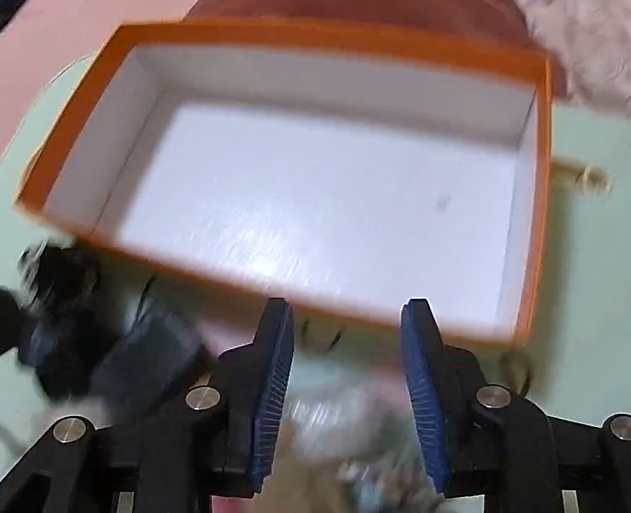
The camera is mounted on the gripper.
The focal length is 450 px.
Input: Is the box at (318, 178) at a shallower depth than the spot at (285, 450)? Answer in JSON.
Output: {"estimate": false}
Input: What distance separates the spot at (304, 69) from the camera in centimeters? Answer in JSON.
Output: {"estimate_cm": 20.1}
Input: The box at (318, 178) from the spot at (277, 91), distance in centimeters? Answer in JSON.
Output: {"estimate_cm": 5.2}
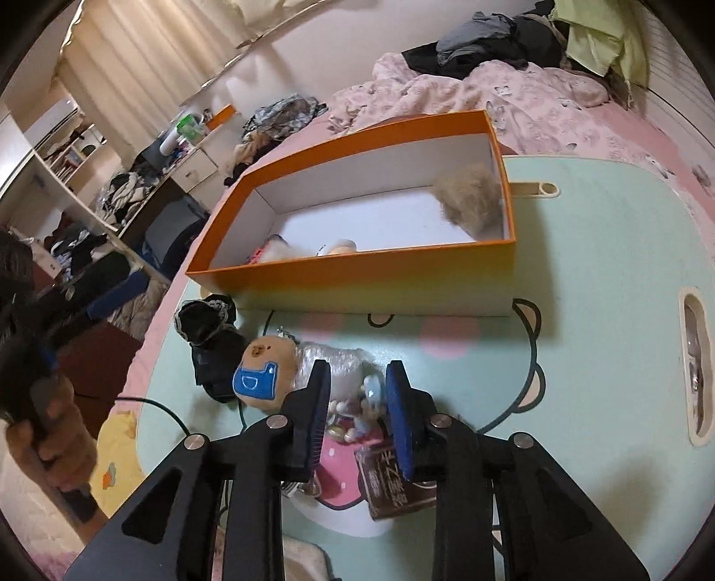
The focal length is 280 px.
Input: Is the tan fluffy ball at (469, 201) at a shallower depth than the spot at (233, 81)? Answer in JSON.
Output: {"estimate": true}
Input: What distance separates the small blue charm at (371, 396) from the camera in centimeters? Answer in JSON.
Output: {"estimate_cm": 12.7}
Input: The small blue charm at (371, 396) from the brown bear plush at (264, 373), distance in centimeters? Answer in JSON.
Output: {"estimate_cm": 5.9}
